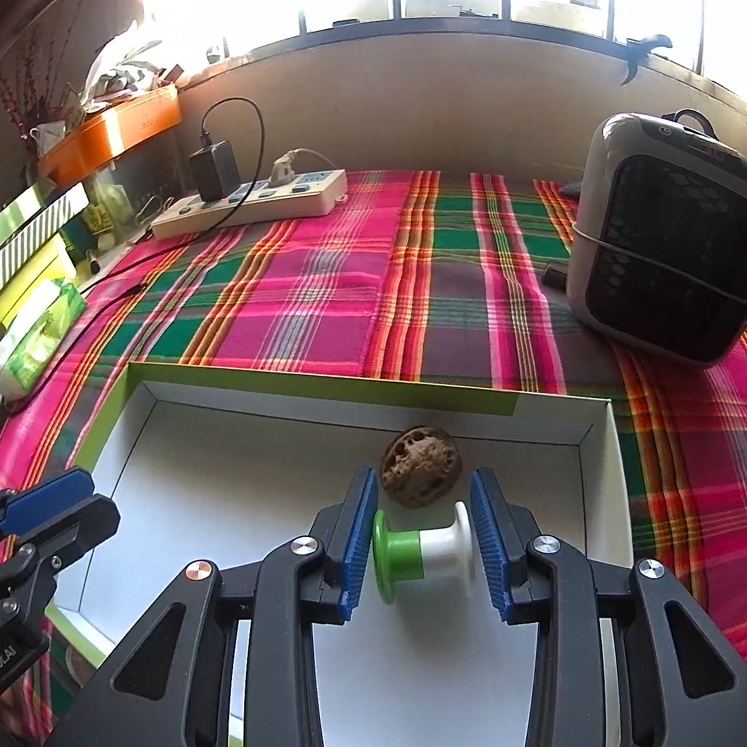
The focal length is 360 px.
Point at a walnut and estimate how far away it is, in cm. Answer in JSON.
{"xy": [422, 466], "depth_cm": 12.2}
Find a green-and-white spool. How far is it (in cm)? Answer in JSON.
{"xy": [423, 559], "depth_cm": 10.1}
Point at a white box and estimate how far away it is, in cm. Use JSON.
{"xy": [600, 457], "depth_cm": 12.1}
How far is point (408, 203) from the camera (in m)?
0.315
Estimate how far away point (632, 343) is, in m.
0.177
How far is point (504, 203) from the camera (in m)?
0.315
